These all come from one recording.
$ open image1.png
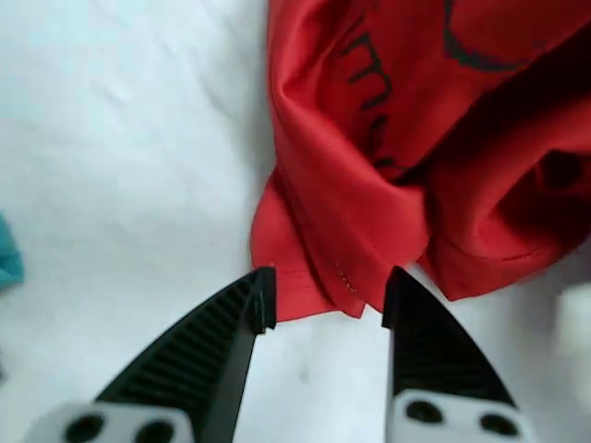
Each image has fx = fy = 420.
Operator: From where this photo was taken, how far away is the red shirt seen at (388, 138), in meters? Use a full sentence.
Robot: Measured from the camera, the red shirt seen at (388, 138) is 0.146 meters away.
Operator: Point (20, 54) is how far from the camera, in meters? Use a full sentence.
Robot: Looking through the camera, point (20, 54) is about 0.151 meters away.
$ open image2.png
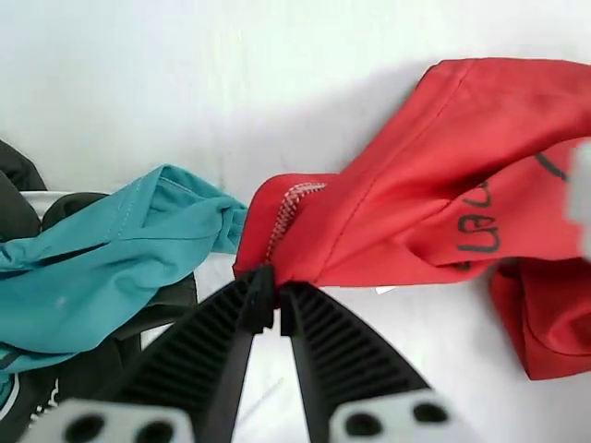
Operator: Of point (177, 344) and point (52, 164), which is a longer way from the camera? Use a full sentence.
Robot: For point (177, 344) versus point (52, 164), the deeper object is point (52, 164).
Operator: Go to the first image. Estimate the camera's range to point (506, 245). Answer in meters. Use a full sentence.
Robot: The depth at point (506, 245) is 0.155 meters.
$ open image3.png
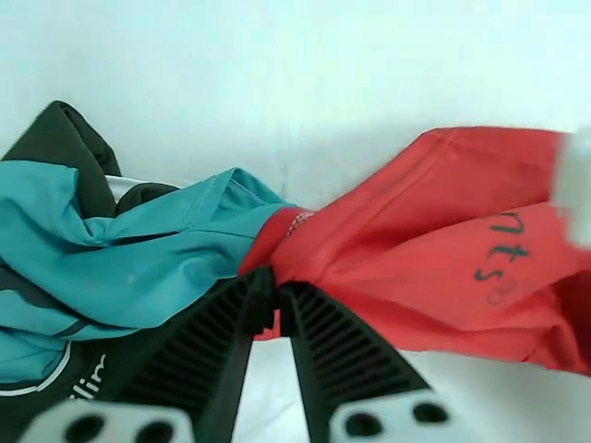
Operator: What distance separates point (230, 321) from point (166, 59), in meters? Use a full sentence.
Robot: The vector from point (230, 321) to point (166, 59) has a length of 0.219 meters.
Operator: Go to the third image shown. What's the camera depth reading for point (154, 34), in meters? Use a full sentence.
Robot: Measured from the camera, point (154, 34) is 0.274 meters away.
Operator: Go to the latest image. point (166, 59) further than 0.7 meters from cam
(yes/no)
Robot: No.
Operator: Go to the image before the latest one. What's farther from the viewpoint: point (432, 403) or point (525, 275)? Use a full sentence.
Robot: Looking at point (432, 403) and point (525, 275), the one further back is point (525, 275).
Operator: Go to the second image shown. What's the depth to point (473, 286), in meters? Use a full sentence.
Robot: In camera coordinates, point (473, 286) has a depth of 0.235 meters.
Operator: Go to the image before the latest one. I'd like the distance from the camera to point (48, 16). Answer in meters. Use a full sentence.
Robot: The depth of point (48, 16) is 0.248 meters.
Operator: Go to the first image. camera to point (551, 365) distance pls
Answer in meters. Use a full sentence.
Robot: The z-distance from the camera to point (551, 365) is 0.171 meters.
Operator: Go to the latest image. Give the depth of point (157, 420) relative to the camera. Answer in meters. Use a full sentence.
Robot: The camera sees point (157, 420) at a depth of 0.074 meters.
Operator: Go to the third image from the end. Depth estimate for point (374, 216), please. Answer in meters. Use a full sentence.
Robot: The image puts point (374, 216) at a depth of 0.146 meters.
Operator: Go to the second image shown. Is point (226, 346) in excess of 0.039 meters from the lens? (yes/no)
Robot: Yes.
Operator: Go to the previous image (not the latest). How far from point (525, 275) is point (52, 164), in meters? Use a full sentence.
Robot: A string stretched from point (52, 164) to point (525, 275) would measure 0.275 meters.
